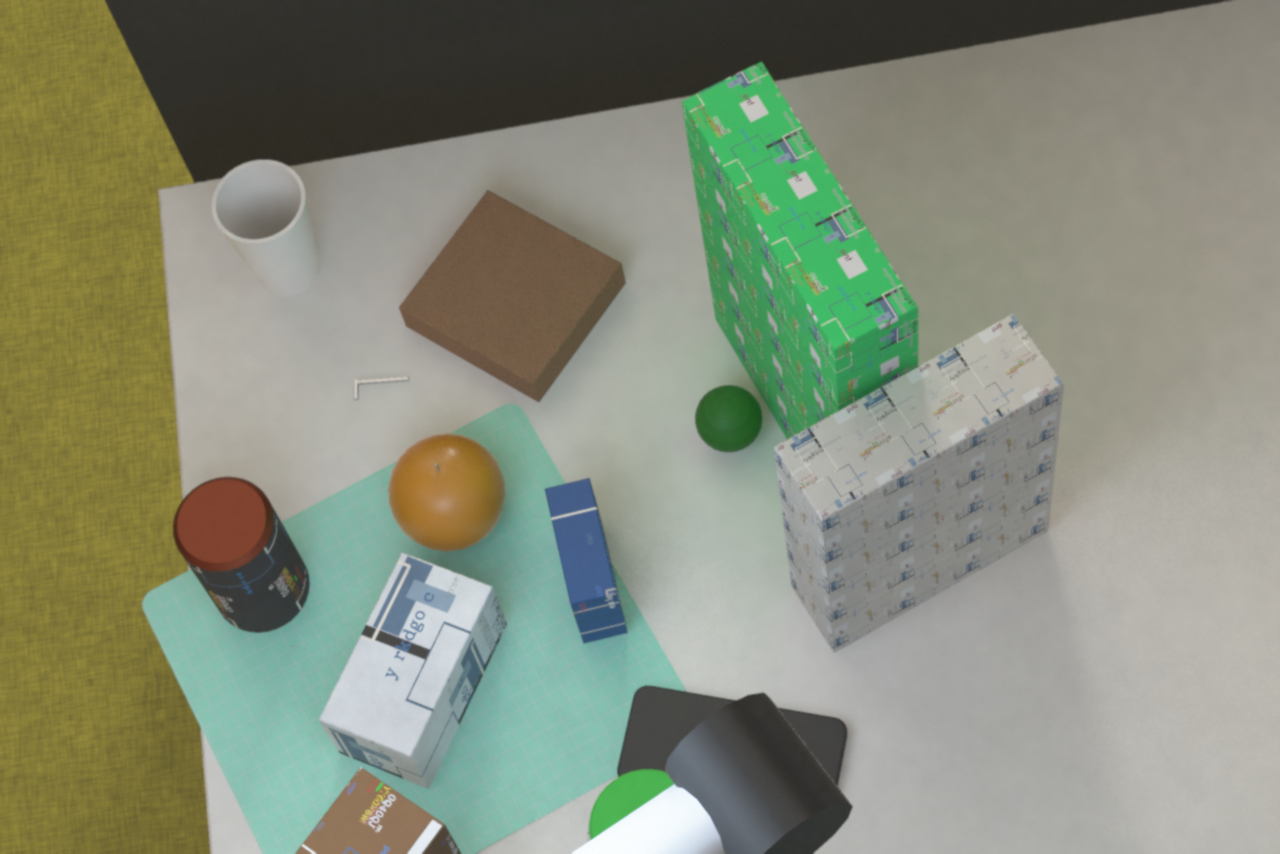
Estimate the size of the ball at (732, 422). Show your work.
Physical size ≈ 4.5 cm
Endpoints: (705, 395), (752, 442)
Apparent size = √((752 − 705)² + (442 − 395)²) = 66 px
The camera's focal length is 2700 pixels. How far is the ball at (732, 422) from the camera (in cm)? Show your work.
Depth = focal length × physical size / apparent size = 2700 × 4.5 / 66 = 184.1 cm
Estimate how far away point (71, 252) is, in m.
2.715
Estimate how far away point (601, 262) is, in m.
1.894
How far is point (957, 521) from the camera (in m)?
1.705
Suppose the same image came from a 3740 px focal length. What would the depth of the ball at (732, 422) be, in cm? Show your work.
Depth = focal length × physical size / apparent size = 3740 × 4.5 / 66 = 255.0 cm
